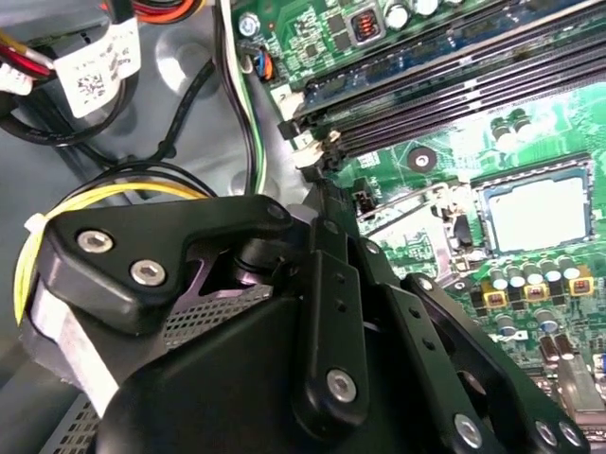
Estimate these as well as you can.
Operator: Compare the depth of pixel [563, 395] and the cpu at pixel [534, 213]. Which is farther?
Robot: pixel [563, 395]
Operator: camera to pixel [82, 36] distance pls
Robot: Looks like 0.153 meters.
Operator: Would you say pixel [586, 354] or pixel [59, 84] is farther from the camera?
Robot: Pixel [586, 354] sits farther back.
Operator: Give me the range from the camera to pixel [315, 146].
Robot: Roughly 0.145 meters.
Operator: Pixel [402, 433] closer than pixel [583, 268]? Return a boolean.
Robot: true
